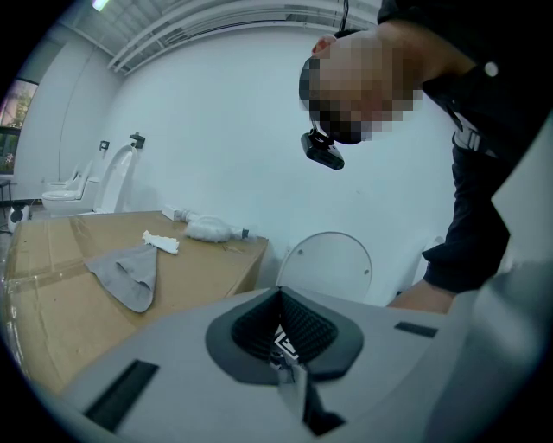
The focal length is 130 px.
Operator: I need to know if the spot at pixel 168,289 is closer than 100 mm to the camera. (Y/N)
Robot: N.
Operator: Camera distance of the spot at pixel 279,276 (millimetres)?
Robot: The spot at pixel 279,276 sits 434 mm from the camera.
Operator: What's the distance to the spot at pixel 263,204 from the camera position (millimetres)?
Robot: The spot at pixel 263,204 has a depth from the camera of 644 mm.
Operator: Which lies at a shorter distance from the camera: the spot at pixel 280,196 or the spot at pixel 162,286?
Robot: Between the spot at pixel 280,196 and the spot at pixel 162,286, the lens is nearest to the spot at pixel 162,286.
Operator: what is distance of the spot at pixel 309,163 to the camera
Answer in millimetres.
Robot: The spot at pixel 309,163 lies at roughly 603 mm from the camera.
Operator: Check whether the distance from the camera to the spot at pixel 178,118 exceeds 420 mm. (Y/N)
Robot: Y.
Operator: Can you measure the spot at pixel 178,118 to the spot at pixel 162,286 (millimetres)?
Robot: The distance from the spot at pixel 178,118 to the spot at pixel 162,286 is 1103 mm.
